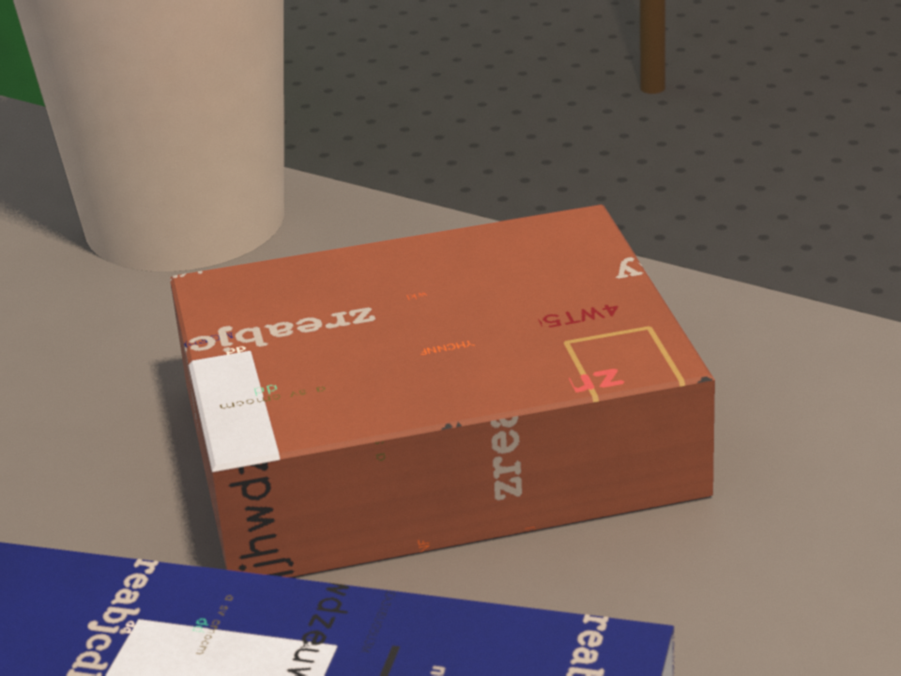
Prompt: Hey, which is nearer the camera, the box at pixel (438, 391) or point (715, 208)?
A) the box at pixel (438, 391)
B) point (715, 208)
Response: A) the box at pixel (438, 391)

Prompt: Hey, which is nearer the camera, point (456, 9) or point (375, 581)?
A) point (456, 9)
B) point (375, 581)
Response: B) point (375, 581)

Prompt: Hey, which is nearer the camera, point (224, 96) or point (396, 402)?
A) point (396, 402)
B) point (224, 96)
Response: A) point (396, 402)

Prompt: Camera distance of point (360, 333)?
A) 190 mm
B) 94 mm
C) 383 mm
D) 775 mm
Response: C) 383 mm

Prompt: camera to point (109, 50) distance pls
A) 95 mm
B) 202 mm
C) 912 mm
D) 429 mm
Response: D) 429 mm

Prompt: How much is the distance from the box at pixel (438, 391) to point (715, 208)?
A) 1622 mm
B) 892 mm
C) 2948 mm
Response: A) 1622 mm

